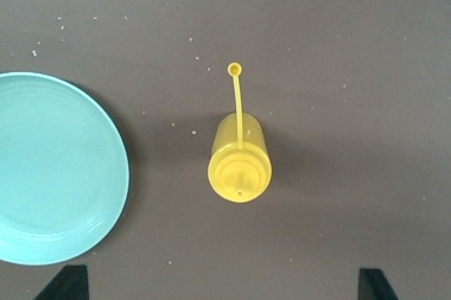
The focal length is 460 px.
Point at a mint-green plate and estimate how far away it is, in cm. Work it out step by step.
Location: (26, 161)
Endpoints: (27, 72), (27, 263)
Size in the image = 263 - 72 = 191 px
Actual size ~ 19.7 cm
Distance from the camera = focal length * actual size / size in the image = 460 * 19.7 / 191 = 47.4 cm
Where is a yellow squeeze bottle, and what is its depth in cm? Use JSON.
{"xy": [240, 165], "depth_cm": 33.6}
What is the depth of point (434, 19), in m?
0.474
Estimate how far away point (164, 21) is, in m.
0.463
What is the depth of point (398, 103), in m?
0.486
